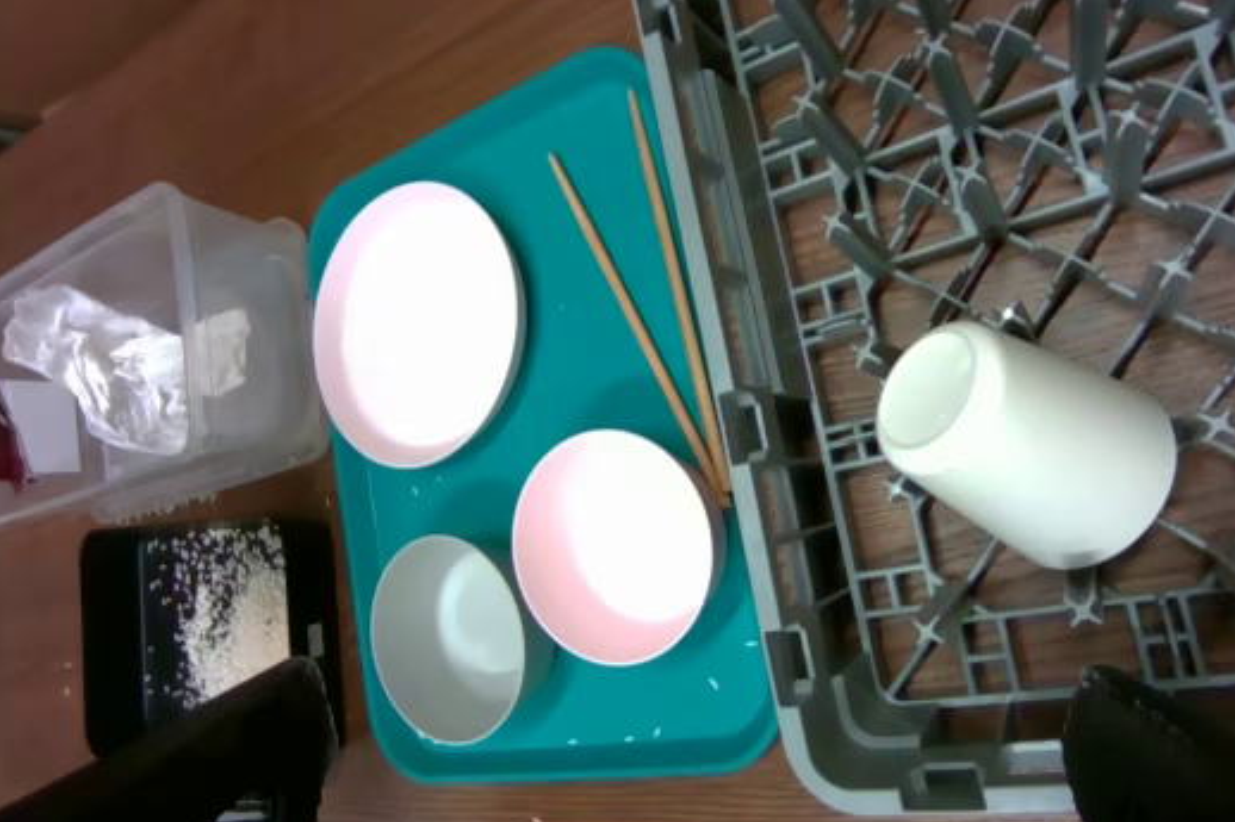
The crumpled white napkin at pixel column 94, row 365 is the goal; which way does the white cup move relative to the camera: farther or closer?
Farther
Which side of the image would the crumpled white napkin at pixel column 94, row 365 move toward on its way to the white cup, the left or the right?
Right
Please say whether the white cup is narrow enough for gripper fingers that open to 8 centimetres.
Yes
